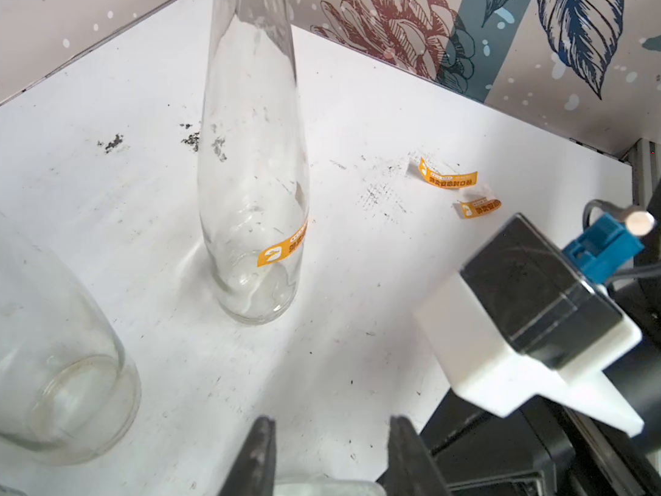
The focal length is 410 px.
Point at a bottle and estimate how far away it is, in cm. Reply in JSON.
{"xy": [254, 162], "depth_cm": 22.5}
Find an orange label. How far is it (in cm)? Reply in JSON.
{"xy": [274, 254], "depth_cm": 27.3}
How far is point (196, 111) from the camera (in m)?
0.508
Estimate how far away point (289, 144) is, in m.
0.230
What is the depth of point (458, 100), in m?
0.589
